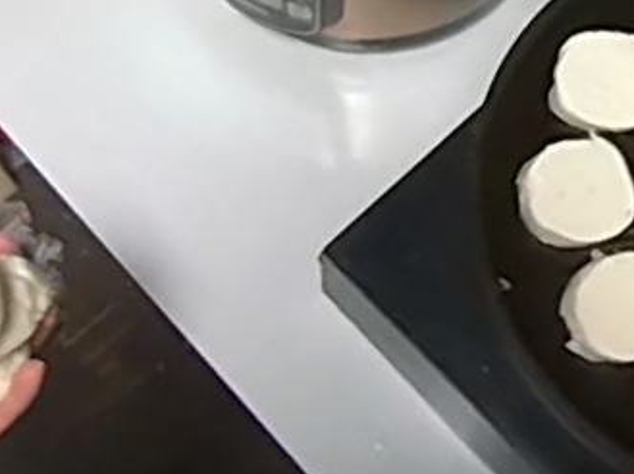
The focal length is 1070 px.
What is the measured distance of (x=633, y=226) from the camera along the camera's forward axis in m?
0.59

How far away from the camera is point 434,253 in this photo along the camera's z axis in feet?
2.12

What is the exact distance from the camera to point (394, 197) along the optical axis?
2.175 ft

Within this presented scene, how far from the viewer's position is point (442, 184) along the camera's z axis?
2.158 ft

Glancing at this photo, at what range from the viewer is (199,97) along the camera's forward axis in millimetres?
874

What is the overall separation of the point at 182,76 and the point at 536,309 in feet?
1.34

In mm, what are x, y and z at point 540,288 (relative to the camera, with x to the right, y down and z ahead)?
(124, 28, 589)

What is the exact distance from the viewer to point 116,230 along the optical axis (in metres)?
0.79

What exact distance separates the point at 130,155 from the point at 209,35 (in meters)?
0.12

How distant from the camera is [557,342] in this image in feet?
1.91

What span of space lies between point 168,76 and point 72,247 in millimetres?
696

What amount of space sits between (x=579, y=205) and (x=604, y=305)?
0.06 metres

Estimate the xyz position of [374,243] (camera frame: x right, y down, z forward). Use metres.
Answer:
(0.036, 0.004, 0.655)

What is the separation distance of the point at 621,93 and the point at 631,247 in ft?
0.30

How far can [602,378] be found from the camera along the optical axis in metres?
0.57

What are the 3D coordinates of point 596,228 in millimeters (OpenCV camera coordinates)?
(155, -5, 588)

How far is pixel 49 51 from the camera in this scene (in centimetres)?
87.6
